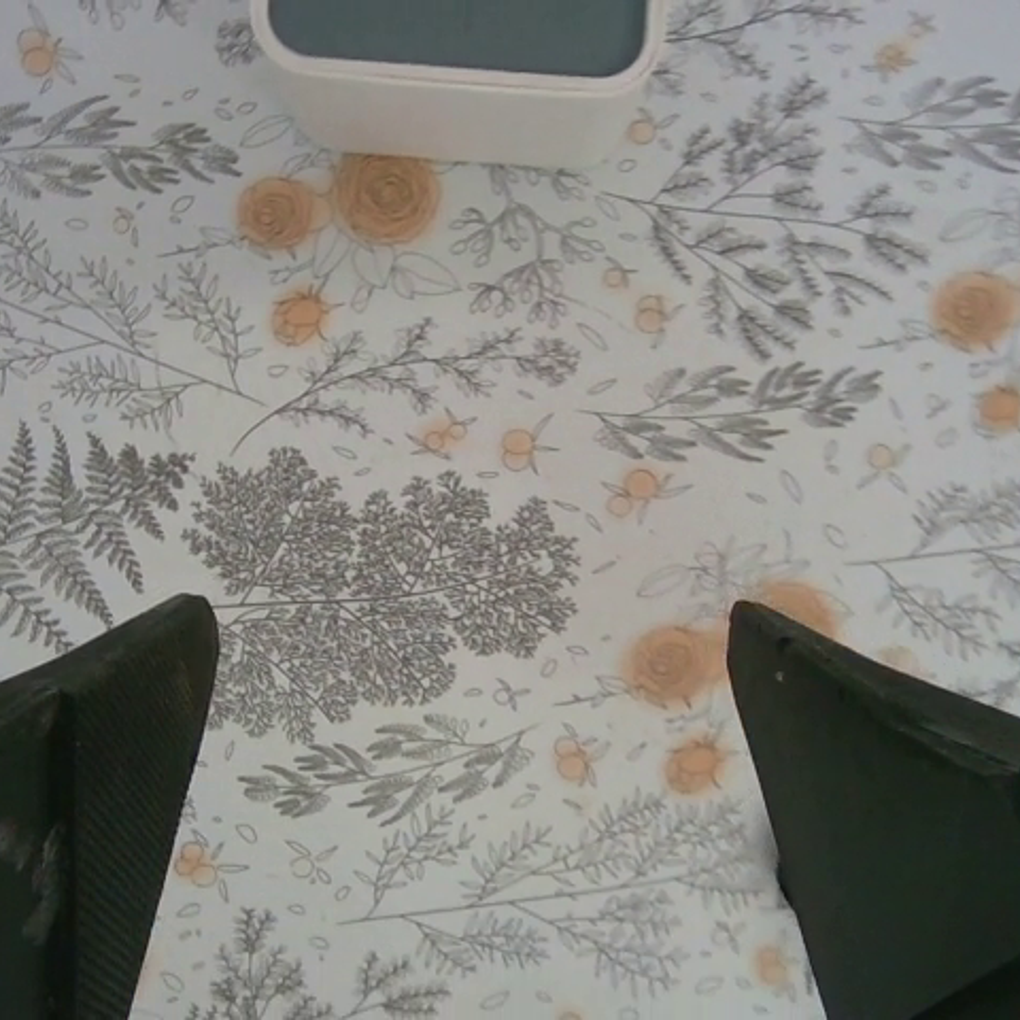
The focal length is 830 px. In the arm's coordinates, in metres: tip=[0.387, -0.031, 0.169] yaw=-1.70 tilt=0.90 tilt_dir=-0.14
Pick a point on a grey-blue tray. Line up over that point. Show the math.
Grey-blue tray: at (460, 56)
Going straight down, the gripper lands at: (467, 577)
Gap right in the image: about -0.002 m
Gap up in the image: about 0.160 m
Image right, in the arm's axes = (cos(yaw), sin(yaw)) = (cos(-1.70), sin(-1.70)) = (-0.129, -0.992)
Image up, in the arm's axes = (-sin(yaw), cos(yaw)) = (0.992, -0.129)
Move = gap right * image right + gap up * image up = -0.002 * (-0.129, -0.992) + 0.160 * (0.992, -0.129) = (0.159, -0.019) m
Goal = tip + move = (0.387, -0.031) + (0.159, -0.019) = (0.546, -0.050) m
Distance to move = sqrt(0.159^2 + (-0.019)^2) = 0.160 m
Lined up to begin with (within 0.02 m)? 0.160 >= 0.02, so no
